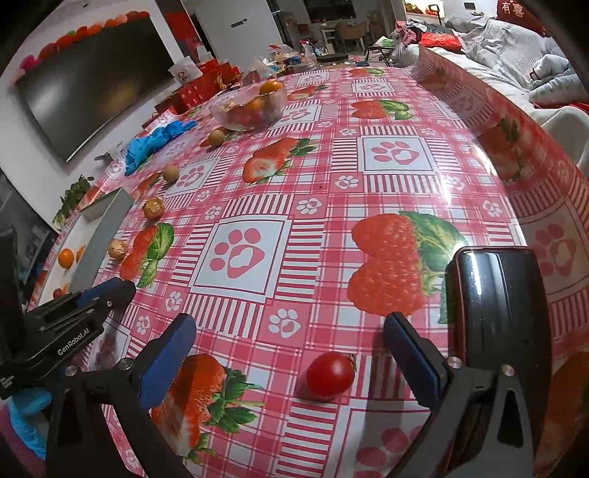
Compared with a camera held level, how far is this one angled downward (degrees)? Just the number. 50
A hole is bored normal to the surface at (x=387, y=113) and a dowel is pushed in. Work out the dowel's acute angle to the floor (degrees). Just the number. 90
